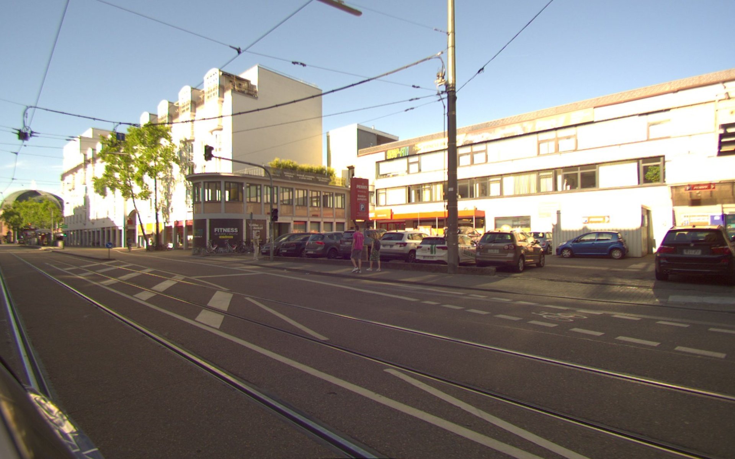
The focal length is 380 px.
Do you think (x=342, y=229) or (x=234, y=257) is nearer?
(x=234, y=257)

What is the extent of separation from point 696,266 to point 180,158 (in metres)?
49.0

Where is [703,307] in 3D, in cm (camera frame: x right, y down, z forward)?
(744, 168, 832)

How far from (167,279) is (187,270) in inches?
220

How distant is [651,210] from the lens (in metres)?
23.8

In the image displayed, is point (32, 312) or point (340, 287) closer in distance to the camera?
point (32, 312)

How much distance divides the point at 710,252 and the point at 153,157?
153ft

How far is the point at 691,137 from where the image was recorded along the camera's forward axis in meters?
24.3

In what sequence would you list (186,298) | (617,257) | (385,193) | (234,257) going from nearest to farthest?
(186,298), (617,257), (234,257), (385,193)

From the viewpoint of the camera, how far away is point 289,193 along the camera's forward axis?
1429 inches

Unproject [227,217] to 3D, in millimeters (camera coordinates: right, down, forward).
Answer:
(-11270, -915, 31934)

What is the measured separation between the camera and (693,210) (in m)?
24.2

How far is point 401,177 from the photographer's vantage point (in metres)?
40.6

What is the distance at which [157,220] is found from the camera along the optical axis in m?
43.1

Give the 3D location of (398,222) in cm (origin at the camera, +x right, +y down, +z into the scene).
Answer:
(364, -53, 3766)

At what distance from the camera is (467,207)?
3478 centimetres

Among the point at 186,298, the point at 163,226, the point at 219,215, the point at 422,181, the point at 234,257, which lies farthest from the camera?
the point at 163,226

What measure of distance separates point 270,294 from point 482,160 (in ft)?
91.9

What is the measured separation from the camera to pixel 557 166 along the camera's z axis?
29662mm

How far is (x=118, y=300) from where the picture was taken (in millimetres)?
9814

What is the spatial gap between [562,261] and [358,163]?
27.5 m

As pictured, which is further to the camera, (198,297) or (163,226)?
(163,226)

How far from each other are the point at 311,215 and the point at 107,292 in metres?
27.2
